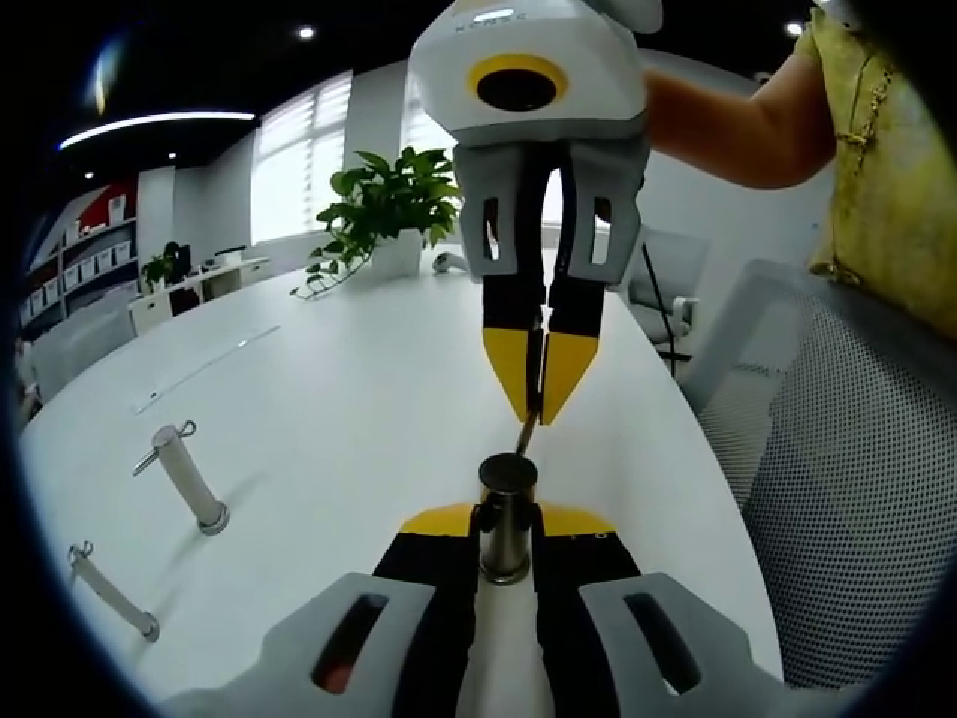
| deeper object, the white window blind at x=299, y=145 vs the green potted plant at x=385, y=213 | white window blind |
